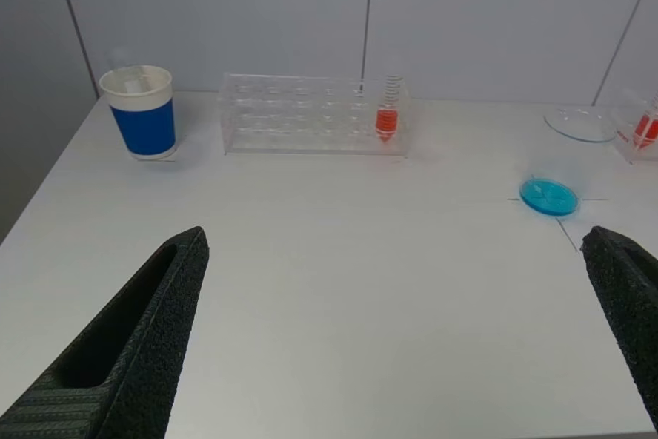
1. To pick up the cup at (135, 85), how wide is it across?
1) 0.12 m
2) 0.04 m
3) 0.07 m
4) 0.20 m
3
2. Along whichever side is longest, how long is the cup at (135, 85)?
1) 0.05 m
2) 0.11 m
2
3. Camera distance of the cup at (135, 85)?
1) 2.38 m
2) 1.17 m
3) 0.57 m
3
